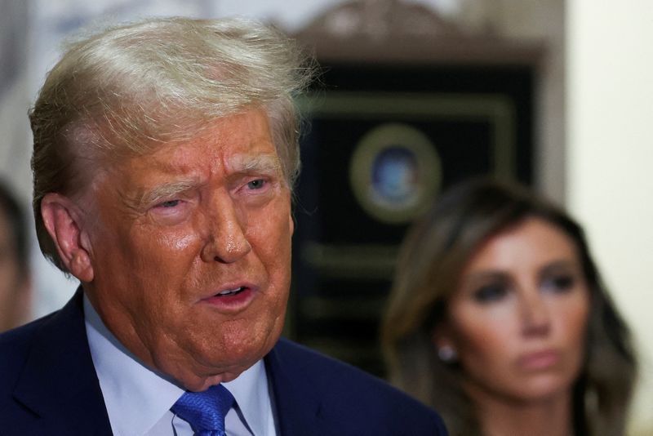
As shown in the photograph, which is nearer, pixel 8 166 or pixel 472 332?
pixel 472 332

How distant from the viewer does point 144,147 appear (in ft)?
10.0

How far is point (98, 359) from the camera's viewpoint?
345 centimetres

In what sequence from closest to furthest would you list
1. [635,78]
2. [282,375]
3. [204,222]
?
[204,222] → [282,375] → [635,78]

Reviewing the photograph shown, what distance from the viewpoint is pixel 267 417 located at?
3.61 m

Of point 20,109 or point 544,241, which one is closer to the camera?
point 544,241

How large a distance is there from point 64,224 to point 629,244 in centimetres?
726

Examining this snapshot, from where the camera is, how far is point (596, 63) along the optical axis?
11039mm

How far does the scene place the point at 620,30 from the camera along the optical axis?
10.6 metres

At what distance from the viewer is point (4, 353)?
3467 mm

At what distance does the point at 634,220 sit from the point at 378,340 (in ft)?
7.90

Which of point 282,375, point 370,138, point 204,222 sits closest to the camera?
point 204,222

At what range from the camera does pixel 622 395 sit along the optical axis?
6.38 metres

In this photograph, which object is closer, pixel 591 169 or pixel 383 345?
pixel 383 345

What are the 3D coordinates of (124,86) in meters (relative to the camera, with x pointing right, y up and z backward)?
(-0.27, 0.17, -3.07)

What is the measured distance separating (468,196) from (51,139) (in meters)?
3.36

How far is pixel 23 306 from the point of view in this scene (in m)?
8.78

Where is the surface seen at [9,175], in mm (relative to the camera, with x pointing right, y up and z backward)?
(-1470, 199, -10844)

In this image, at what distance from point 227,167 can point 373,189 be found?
9637 millimetres

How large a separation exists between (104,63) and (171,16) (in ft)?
0.72

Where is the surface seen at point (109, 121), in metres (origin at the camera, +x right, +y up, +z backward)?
(-0.29, 0.13, -3.08)

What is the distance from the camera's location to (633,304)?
10000 mm

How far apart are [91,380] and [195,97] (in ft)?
1.76
